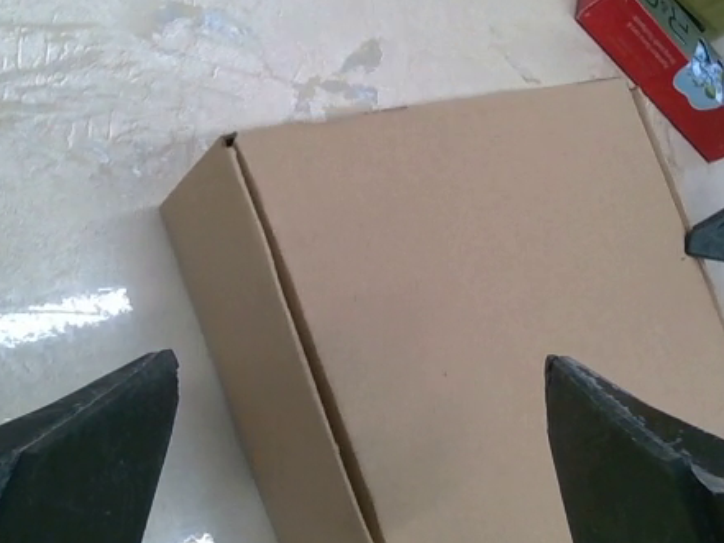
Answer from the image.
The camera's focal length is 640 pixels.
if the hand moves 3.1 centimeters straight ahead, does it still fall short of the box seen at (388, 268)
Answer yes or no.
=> yes
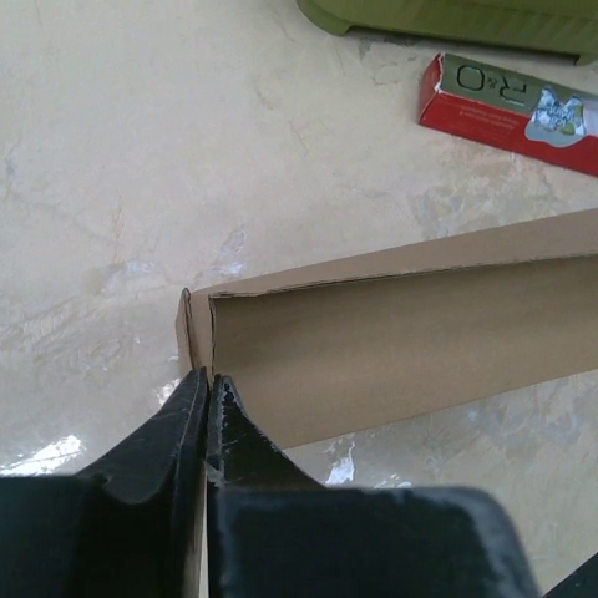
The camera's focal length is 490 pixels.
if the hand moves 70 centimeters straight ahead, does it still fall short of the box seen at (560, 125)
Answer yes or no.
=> no
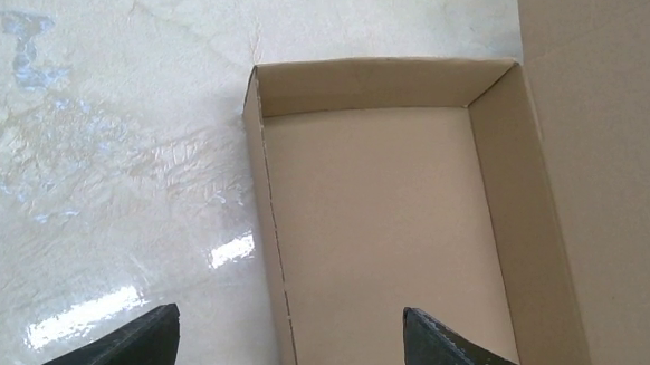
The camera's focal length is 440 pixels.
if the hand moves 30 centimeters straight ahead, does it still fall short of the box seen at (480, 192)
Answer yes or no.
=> no
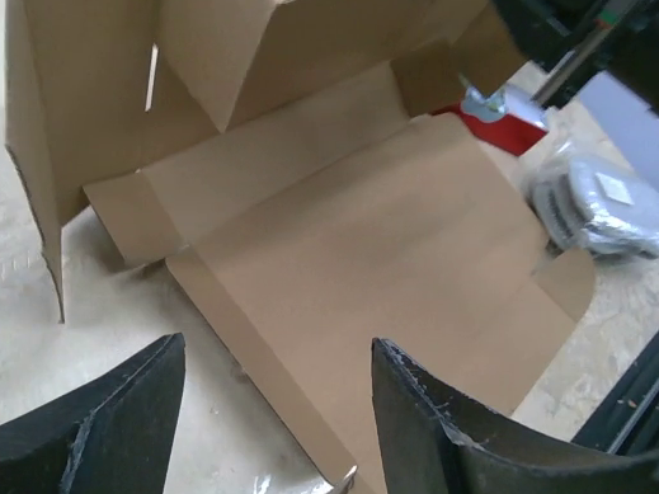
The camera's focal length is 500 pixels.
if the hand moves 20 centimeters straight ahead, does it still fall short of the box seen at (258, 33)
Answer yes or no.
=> no
